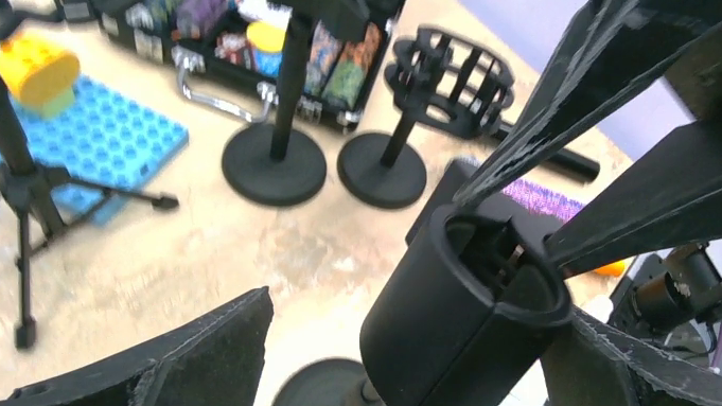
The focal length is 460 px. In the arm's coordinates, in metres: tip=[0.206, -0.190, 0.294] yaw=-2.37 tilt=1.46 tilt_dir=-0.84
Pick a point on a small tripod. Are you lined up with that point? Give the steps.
Small tripod: pixel (27, 180)
Where the gripper would land if lowered vertically: (401, 297)
Gap right in the picture ≈ -0.210 m
Gap up in the picture ≈ 0.134 m
Picture right, in the arm's axes = (cos(yaw), sin(yaw)) = (cos(-2.37), sin(-2.37)) = (-0.717, -0.697)
Picture up, in the arm's axes = (-sin(yaw), cos(yaw)) = (0.697, -0.717)
Move = gap right × picture right + gap up × picture up = -0.210 × (-0.717, -0.697) + 0.134 × (0.697, -0.717) = (0.244, 0.050) m
Target = tip + move = (0.206, -0.190) + (0.244, 0.050) = (0.450, -0.140) m
Distance to move = √(0.244² + 0.050²) = 0.249 m
Lined up (within 0.02 m)? 0.249 ≥ 0.02, so no
